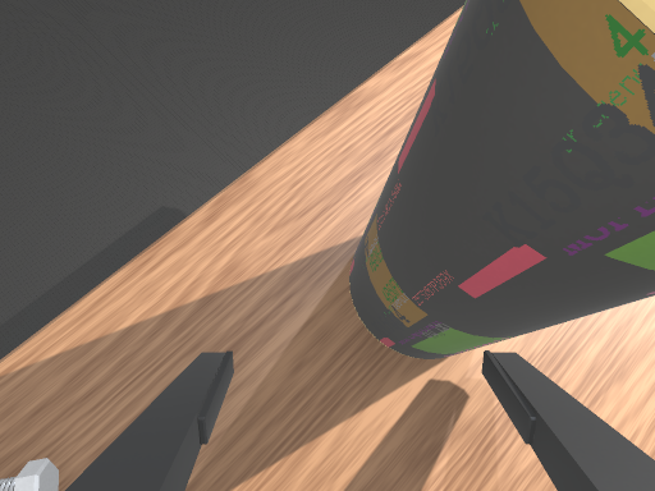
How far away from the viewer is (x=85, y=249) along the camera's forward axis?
1.056 m

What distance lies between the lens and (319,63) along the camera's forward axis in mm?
1318

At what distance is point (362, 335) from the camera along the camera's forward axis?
0.151 m

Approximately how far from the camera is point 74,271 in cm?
103.5

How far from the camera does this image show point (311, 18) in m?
1.378

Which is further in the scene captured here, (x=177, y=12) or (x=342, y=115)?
(x=177, y=12)

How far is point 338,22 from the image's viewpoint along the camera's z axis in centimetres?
138.2

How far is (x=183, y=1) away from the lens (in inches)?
53.41

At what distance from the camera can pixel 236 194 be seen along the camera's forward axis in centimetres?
16.5

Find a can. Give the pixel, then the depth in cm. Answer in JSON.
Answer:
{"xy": [518, 180], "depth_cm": 5.0}

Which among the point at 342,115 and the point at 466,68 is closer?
the point at 466,68

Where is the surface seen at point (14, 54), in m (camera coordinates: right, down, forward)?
(-0.898, -0.549, 1.235)

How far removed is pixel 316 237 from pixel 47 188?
1189mm

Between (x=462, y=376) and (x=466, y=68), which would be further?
(x=462, y=376)

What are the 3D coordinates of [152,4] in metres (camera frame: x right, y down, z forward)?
(-0.545, -0.753, 1.342)

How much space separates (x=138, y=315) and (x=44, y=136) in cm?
126.4

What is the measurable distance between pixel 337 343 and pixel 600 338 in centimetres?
9.7

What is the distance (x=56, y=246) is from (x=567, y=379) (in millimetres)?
1172
